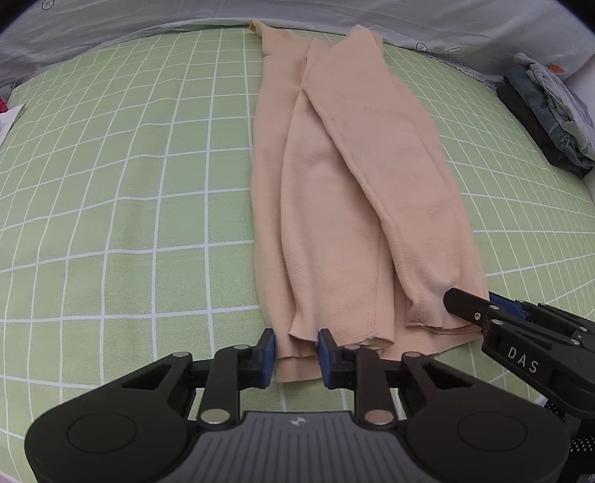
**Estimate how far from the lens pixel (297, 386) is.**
137 millimeters.

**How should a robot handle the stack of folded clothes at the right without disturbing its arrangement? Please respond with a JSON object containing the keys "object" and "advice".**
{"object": "stack of folded clothes", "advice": "Support the stack from beneath and keep it level, so that the folded layers do not slide apart."}

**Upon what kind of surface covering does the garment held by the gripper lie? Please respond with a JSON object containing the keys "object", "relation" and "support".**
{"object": "garment", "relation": "on", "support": "green fabric with a white grid pattern"}

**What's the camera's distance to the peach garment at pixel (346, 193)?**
177 millimeters.

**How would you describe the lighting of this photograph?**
Soft, even and adequately bright.

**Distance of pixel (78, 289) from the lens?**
135 millimeters.

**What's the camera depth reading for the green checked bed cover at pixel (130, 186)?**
172 millimeters.

